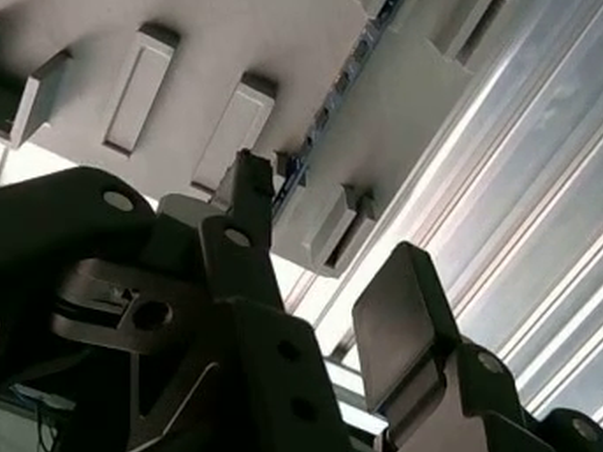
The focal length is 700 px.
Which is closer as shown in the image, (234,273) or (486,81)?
(234,273)

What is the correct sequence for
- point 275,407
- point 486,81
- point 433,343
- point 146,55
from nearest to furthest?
point 275,407
point 433,343
point 146,55
point 486,81

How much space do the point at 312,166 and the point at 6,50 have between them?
145 millimetres

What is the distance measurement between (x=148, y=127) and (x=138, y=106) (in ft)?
0.047

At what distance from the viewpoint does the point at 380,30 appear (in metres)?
0.291

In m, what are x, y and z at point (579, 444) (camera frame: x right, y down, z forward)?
(0.049, 0.038, 0.121)

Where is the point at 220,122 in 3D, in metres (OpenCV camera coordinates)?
(-0.036, -0.045, 0.312)

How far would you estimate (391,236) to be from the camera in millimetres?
354

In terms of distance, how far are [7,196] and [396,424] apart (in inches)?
3.13

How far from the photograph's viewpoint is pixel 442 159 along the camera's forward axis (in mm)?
335

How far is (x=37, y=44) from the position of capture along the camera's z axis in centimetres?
30.4

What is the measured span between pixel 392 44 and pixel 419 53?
0.012 m

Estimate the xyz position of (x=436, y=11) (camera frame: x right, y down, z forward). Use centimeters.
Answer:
(5.6, -8.8, 29.9)

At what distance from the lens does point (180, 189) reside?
0.335 metres

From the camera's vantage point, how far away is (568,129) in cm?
32.9

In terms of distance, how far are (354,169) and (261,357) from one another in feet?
0.820

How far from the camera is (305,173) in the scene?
12.87 inches

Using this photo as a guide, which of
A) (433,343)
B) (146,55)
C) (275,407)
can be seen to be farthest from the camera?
(146,55)

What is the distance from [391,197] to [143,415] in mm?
244

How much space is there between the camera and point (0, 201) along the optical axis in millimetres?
95

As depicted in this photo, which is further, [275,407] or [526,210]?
[526,210]

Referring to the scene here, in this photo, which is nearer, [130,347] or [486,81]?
[130,347]

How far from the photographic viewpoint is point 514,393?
0.402ft
